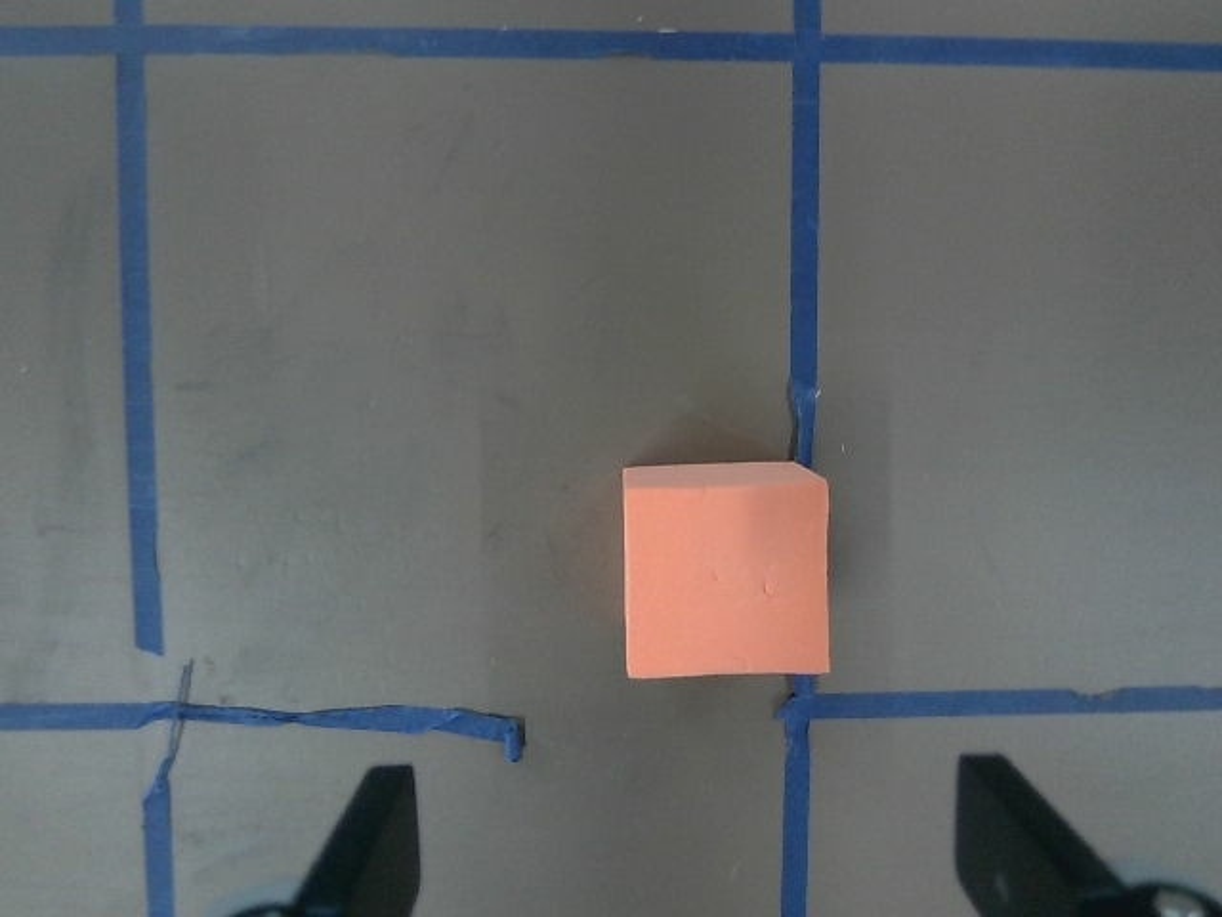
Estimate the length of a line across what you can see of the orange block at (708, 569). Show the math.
Real span ≈ 6.0 cm
Opposite edges: (624, 571), (825, 568)
Span in pixels = sqrt((825 - 624)^2 + (571 - 568)^2) = 201 px
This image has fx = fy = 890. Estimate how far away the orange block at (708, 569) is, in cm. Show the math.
Distance = focal length * real span / span in pixels = 890 * 6.0 / 201 = 26.6 cm
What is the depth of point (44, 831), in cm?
32.3
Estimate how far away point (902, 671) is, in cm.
33.2
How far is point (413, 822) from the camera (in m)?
0.143
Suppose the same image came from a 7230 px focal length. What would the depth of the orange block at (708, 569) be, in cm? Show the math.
Distance = focal length * real span / span in pixels = 7230 * 6.0 / 201 = 215.8 cm
